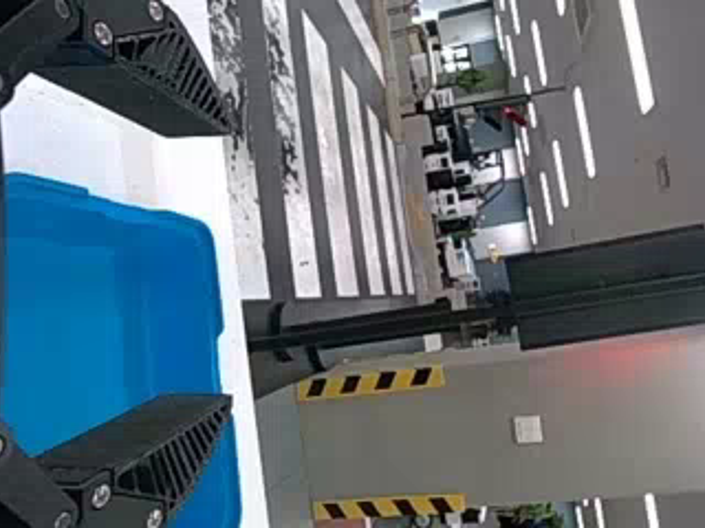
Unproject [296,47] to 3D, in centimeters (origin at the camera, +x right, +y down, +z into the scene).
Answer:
(-39.4, -155.8, 347.2)

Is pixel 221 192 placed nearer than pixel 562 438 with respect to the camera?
Yes

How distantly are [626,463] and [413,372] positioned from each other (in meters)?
1.091

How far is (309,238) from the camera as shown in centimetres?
315.6

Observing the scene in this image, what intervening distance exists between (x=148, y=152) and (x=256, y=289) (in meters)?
1.831

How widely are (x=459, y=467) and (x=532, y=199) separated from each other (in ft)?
16.666

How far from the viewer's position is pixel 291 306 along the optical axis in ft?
8.984

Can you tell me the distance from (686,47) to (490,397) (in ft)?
9.801

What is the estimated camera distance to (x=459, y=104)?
261.51 inches

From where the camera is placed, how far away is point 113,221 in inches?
16.95

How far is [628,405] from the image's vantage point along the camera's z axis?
2119mm

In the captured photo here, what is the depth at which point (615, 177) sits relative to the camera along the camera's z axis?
5343 mm

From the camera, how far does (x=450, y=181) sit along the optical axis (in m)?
6.936

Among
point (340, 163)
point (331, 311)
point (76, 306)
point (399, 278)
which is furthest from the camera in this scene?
point (399, 278)

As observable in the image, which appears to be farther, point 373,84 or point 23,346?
point 373,84

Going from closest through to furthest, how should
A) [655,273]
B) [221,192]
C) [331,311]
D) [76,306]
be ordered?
[76,306]
[221,192]
[655,273]
[331,311]

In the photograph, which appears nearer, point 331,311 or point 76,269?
point 76,269

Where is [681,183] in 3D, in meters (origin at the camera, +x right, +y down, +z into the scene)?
(2.664, -0.654, 3.587)

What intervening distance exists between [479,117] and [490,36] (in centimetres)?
114.6

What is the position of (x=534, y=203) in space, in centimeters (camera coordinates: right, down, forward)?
(259.0, -86.5, 657.0)

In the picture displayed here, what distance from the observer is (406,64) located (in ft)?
22.610

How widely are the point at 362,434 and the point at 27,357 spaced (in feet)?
7.301

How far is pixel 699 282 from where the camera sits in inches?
56.09
